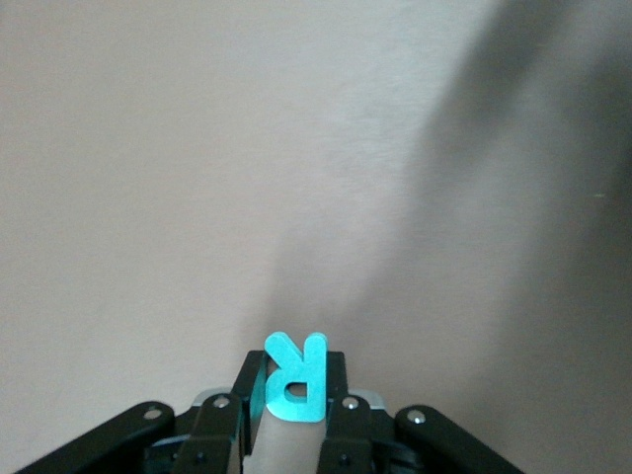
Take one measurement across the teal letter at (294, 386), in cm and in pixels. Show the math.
True span ≈ 2.9 cm
Opposite edges: (294, 420), (296, 345)
Apparent span = √((296 − 294)² + (420 − 345)²) = 75 px
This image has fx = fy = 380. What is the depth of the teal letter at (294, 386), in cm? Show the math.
Distance = focal length × true span ÷ apparent span = 380 × 2.9 ÷ 75 = 14.7 cm
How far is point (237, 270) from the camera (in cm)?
16.9
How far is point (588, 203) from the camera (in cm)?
15.8
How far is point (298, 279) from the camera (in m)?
0.166
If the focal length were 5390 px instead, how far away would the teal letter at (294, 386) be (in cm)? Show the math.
Distance = focal length × true span ÷ apparent span = 5390 × 2.9 ÷ 75 = 208.4 cm
